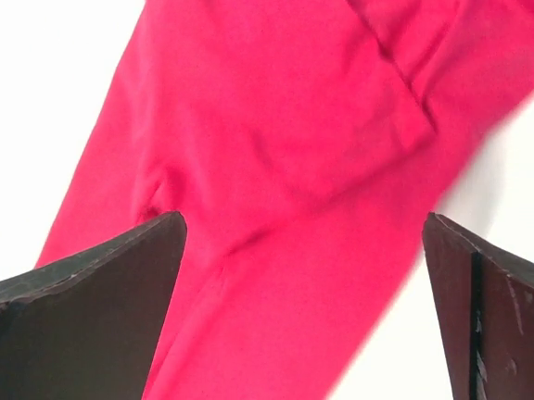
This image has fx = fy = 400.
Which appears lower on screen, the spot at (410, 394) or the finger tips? the spot at (410, 394)
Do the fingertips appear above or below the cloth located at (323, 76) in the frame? below
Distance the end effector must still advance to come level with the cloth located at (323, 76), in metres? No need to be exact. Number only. 0.11
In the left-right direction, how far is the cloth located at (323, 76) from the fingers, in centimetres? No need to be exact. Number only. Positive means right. 1
